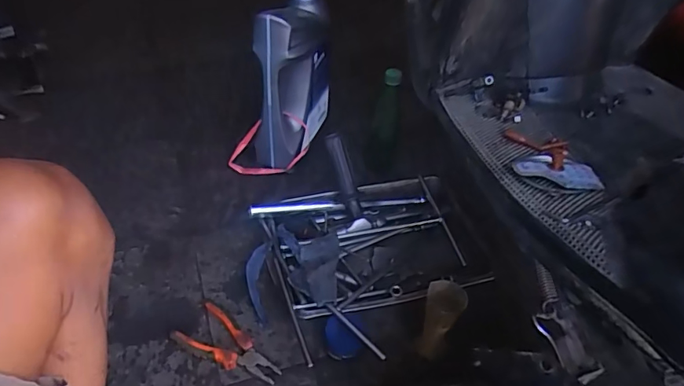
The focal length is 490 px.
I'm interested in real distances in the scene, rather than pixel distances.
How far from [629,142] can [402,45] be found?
61.1 cm

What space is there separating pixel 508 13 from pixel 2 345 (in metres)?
0.702

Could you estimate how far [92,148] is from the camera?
1.031 m

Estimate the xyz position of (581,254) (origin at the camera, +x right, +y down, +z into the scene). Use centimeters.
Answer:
(22.1, 5.8, 47.4)

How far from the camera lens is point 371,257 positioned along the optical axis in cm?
82.4

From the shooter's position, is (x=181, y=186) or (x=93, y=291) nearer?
(x=93, y=291)

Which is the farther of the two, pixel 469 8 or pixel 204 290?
pixel 204 290

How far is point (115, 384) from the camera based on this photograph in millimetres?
659

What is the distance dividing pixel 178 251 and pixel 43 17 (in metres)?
0.870

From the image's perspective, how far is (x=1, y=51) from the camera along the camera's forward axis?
1149mm

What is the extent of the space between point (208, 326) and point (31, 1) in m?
1.038

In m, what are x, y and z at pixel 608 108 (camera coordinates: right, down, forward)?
(0.376, -0.119, 0.735)

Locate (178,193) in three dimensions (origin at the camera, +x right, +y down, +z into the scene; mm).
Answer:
(-320, 1, 928)

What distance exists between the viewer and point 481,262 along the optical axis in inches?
32.07

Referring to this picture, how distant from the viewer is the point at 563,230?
1.663 feet

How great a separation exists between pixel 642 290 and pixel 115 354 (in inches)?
25.88

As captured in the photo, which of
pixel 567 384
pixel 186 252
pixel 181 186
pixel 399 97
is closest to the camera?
pixel 567 384

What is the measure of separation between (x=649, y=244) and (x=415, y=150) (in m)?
0.645

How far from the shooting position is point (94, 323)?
0.376m

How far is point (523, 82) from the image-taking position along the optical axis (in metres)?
0.739

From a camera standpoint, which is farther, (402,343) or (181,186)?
(181,186)

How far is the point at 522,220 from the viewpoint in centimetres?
56.2

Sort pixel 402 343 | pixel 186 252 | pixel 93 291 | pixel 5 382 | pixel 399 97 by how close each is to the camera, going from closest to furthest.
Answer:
pixel 5 382, pixel 93 291, pixel 402 343, pixel 186 252, pixel 399 97
